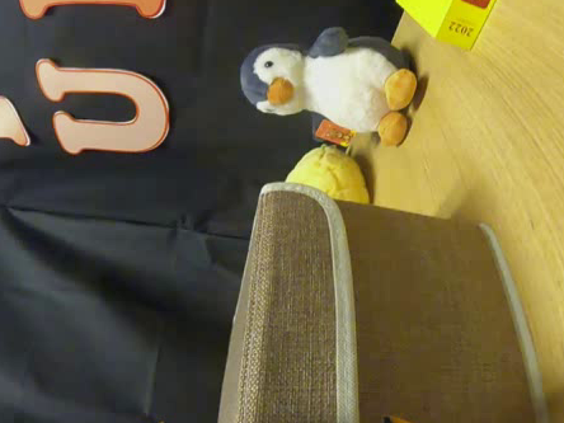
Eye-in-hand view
**Distance, the point at (388, 281) to the point at (484, 87), in inches? Answer in a sentence.**
A string stretched from the point at (388, 281) to the point at (484, 87) would measure 9.0 inches.

**How far is the point at (287, 112) from me, looking through this camera, in inches? Answer in a sentence.**
The point at (287, 112) sits 20.7 inches from the camera.

**Estimate depth: the point at (388, 281). Measure in inches. Answer in a sentence.**
In this image, the depth of the point at (388, 281) is roughly 8.7 inches.

**Of the two, the point at (518, 234) and the point at (191, 36), which is closest to the camera? Answer in a sentence.**
Comparing how far the point at (518, 234) and the point at (191, 36) are from the camera, the nearer is the point at (518, 234).

**Is it the case that the point at (112, 271) lies farther from the camera than the point at (484, 87)? Answer yes or no.**
yes

**What's the camera depth reading for the point at (249, 208), in inches? Answer in a sentence.**
From the viewpoint of this photo, the point at (249, 208) is 43.7 inches away.

